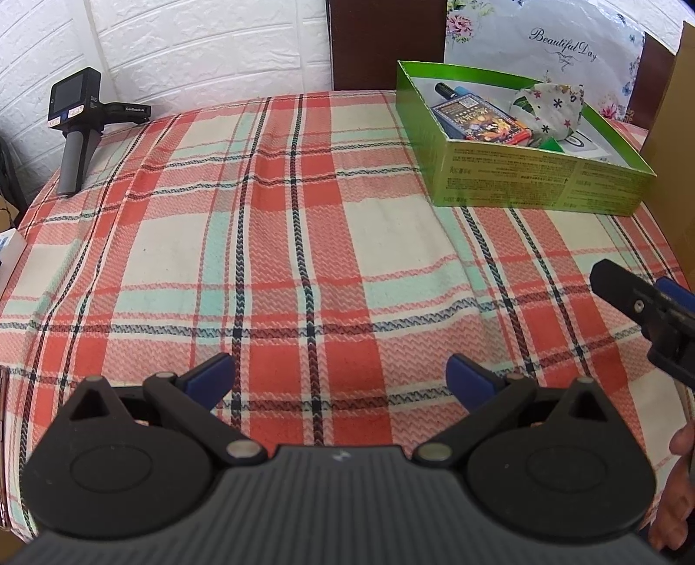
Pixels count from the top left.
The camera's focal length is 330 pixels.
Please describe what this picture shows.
The picture shows a black gripper over a table covered with a checked cloth, with a green box of assorted items and a dark handheld device near the far edge and part of a person's hand at the right.

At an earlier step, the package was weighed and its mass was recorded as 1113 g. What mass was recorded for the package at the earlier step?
1113 g

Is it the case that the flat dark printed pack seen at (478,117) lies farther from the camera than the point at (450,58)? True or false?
false

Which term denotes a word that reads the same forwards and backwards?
A palindrome

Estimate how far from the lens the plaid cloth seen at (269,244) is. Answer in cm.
25.0

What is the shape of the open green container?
The open green container is rectangular.

